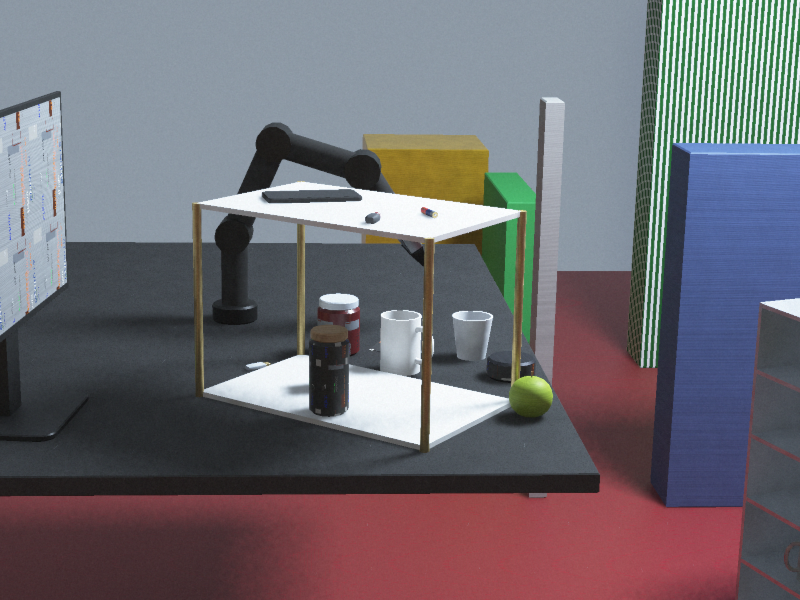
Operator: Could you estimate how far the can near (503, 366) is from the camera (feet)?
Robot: 8.0 ft
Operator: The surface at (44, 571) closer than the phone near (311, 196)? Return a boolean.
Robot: false
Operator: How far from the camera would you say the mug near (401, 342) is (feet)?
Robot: 8.1 ft
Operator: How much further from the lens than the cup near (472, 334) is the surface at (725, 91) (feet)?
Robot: 8.7 ft
